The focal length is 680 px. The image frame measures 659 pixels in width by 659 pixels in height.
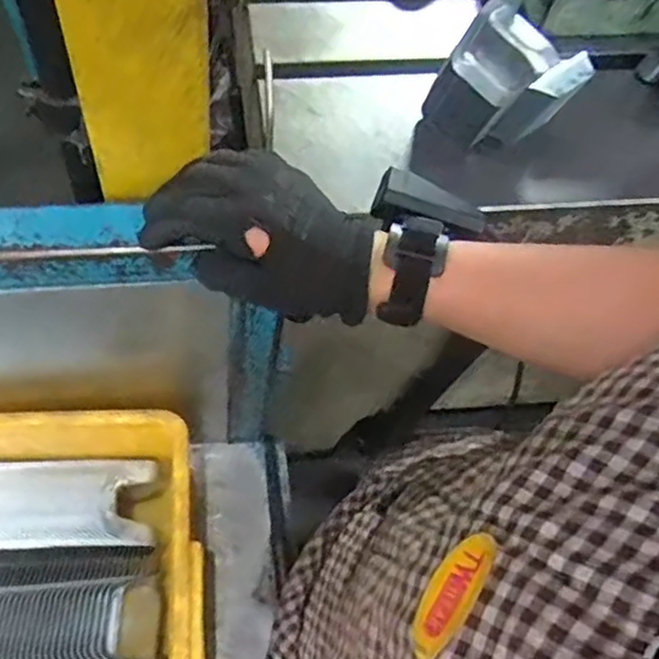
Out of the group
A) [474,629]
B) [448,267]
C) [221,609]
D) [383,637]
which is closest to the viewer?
[474,629]

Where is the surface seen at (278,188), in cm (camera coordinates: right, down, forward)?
(-3.0, -8.3, 40.0)

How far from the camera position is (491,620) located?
0.742ft

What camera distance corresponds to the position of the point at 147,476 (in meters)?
0.645

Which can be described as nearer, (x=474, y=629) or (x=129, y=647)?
(x=474, y=629)

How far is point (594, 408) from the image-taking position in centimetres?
27.7

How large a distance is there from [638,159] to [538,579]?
0.633m

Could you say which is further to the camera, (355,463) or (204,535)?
(355,463)

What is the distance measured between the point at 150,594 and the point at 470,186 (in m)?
0.486

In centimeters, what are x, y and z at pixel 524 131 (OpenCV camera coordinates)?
(17.5, -18.0, 63.7)

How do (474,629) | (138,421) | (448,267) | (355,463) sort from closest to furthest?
(474,629), (448,267), (138,421), (355,463)

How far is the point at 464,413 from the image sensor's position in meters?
1.269

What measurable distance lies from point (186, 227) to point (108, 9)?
11.9 cm

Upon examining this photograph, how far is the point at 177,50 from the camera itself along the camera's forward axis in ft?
1.114

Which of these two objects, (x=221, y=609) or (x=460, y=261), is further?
(x=221, y=609)

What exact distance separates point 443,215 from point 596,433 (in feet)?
0.707

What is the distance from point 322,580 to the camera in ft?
1.523

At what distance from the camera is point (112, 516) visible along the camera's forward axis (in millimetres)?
607

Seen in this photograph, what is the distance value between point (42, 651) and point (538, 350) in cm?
48.3

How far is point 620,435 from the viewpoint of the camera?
257mm

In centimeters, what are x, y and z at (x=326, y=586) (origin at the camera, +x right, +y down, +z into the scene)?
(-0.3, 17.2, 45.7)

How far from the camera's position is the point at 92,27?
0.320 meters

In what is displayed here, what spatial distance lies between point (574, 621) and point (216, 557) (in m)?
0.562
